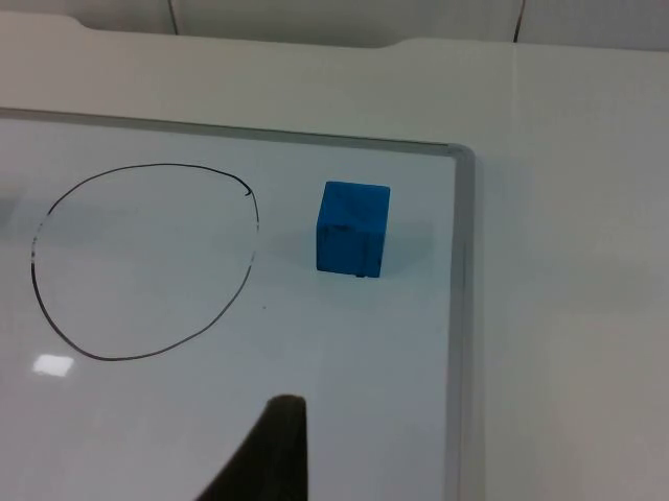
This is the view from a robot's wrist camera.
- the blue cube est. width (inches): 1.9
